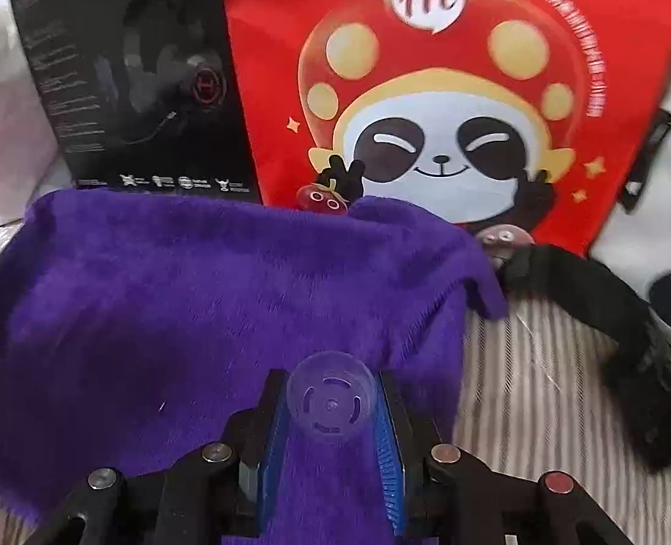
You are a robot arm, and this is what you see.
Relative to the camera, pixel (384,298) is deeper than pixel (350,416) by 0.080 m.
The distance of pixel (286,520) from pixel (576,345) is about 0.185 m.
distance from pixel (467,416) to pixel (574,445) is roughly 0.063 m
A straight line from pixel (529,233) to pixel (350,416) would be 0.164 m long.
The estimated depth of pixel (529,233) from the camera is 0.211 m.
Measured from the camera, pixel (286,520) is 0.135 m away.
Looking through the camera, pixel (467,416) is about 0.169 m away.
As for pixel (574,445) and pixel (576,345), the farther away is pixel (576,345).
